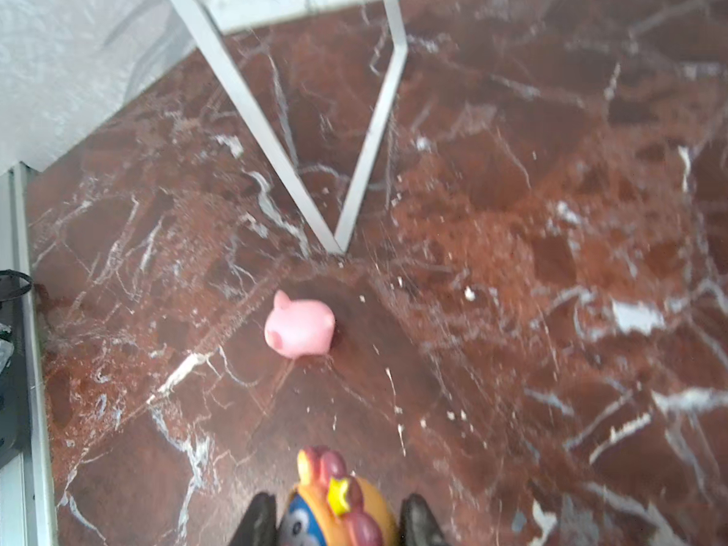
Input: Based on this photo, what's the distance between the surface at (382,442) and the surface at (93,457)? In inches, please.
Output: about 8.0 in
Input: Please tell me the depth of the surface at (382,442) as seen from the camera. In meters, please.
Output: about 0.218 m
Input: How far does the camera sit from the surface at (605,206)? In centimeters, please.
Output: about 24.6 cm
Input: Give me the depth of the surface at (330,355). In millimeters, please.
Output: about 252 mm
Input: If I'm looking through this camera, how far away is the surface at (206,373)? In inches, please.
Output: about 10.7 in
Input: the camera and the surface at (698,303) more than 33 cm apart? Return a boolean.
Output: false
